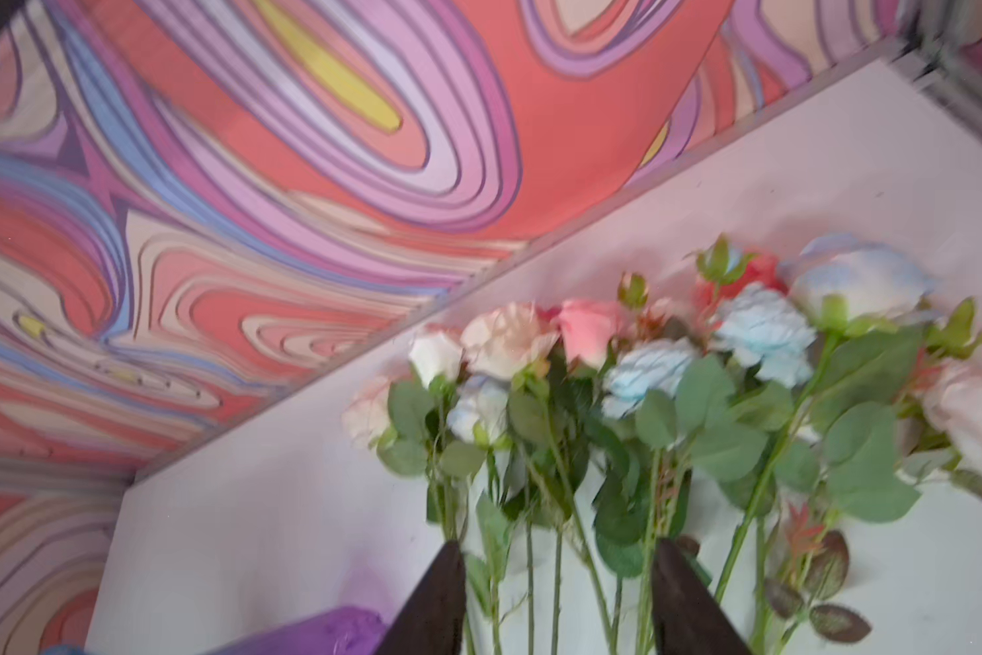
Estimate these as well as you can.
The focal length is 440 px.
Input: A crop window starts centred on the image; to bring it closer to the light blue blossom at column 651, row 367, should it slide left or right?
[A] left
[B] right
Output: [B]
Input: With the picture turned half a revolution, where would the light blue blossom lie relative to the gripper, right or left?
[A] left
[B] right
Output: [A]
